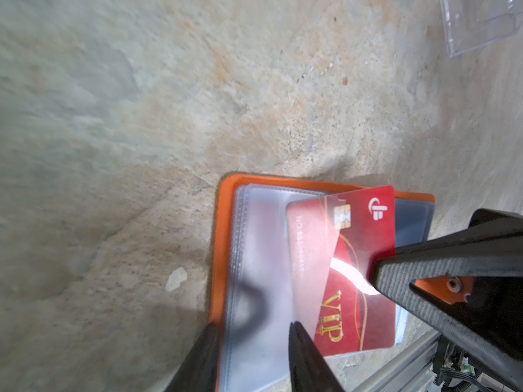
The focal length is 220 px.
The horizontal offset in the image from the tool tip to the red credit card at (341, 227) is 4 centimetres to the right.
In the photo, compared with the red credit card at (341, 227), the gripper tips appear lower.
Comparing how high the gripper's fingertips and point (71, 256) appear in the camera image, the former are lower.
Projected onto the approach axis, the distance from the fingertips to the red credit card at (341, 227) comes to 3 centimetres.
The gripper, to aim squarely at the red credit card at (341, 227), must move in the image up.
